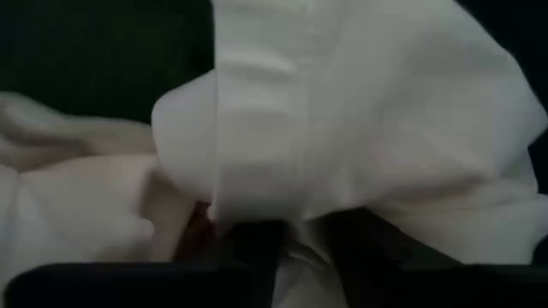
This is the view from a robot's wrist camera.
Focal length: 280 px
[request] Tell me the distance from the camera to the white garment located at (342,112).
[reply] 3.1 inches
[request] Pixel (454,122) and the white garment located at (342,112): distance?
[reply] 1.6 inches
[request] How long would a straight line from pixel (331,198) to pixel (346,196) be?
[reply] 0.2 inches
